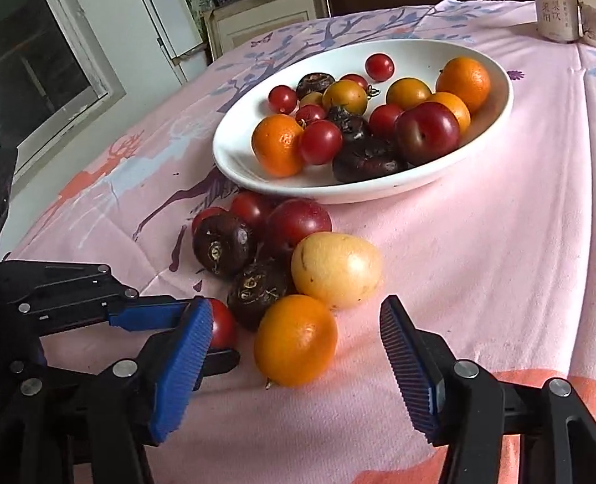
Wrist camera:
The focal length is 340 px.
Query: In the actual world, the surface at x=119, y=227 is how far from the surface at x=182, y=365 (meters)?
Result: 0.270 meters
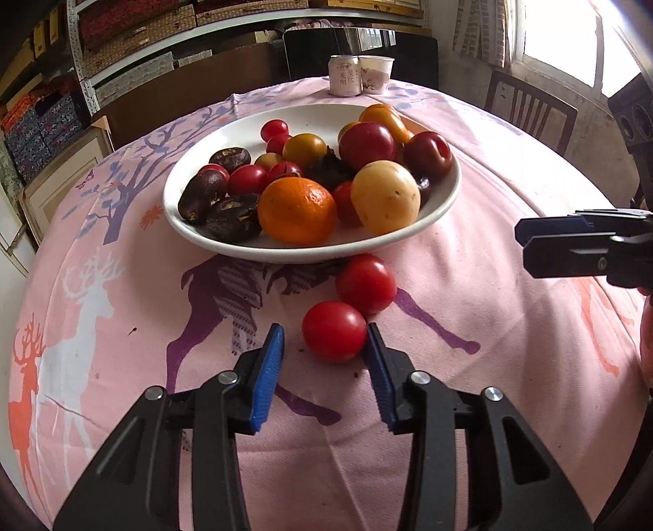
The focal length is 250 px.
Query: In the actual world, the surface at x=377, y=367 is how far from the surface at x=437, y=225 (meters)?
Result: 0.128 meters
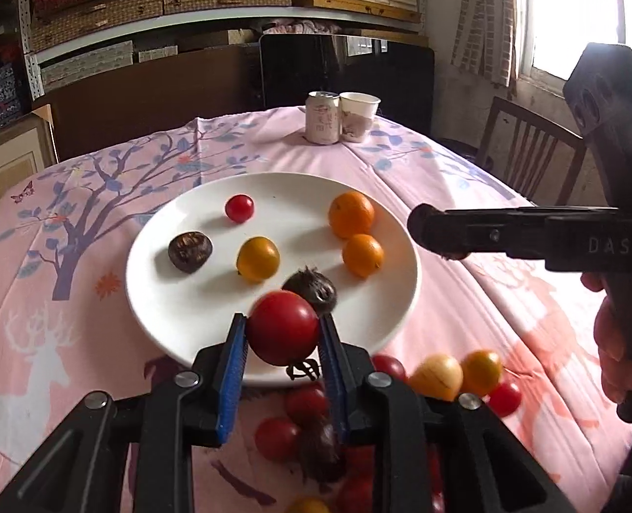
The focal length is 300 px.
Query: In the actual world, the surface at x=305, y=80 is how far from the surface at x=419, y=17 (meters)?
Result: 0.861 meters
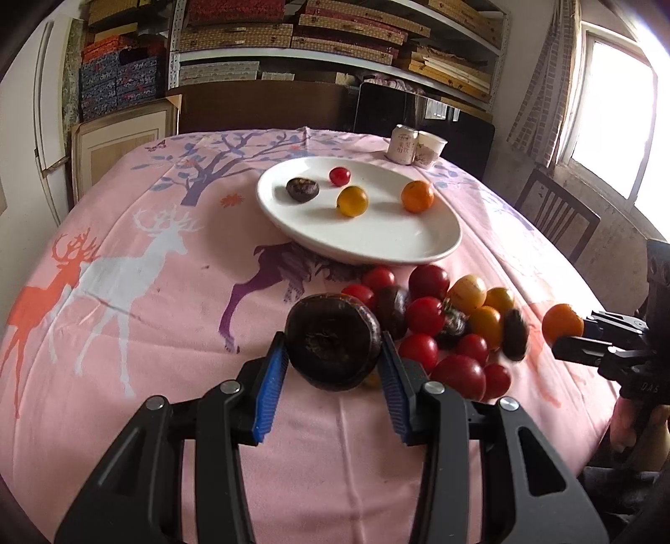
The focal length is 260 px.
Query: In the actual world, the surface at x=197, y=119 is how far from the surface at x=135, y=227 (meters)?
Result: 1.052 meters
